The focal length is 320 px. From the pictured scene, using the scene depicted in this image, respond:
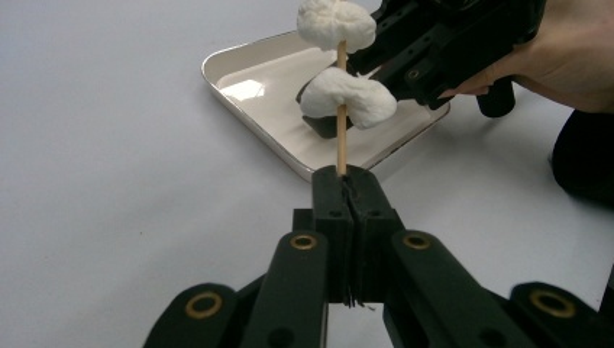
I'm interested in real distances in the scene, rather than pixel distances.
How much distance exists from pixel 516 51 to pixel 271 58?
7.15 inches

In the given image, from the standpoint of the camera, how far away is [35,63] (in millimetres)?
229

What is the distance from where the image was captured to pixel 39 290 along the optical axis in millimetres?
131

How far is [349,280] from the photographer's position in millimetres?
81

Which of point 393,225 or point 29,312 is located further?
point 29,312

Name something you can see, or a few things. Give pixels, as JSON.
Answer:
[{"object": "wooden skewer", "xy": [341, 137]}]

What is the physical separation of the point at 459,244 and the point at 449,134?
0.333 ft

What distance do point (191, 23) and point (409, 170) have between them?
0.812ft

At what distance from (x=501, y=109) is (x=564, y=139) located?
0.05 m

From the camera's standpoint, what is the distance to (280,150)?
0.19 meters

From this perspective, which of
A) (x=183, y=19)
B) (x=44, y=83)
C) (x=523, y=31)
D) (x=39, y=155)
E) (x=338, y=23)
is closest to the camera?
(x=338, y=23)

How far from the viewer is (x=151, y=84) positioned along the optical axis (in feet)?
0.76

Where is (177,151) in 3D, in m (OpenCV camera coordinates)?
(-0.080, -0.014, 0.194)

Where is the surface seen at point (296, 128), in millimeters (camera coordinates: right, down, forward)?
(-8, -32, 221)

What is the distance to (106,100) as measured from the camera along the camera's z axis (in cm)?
21.5

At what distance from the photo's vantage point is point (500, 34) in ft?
0.49

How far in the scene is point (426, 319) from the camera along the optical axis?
53mm

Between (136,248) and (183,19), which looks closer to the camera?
(136,248)
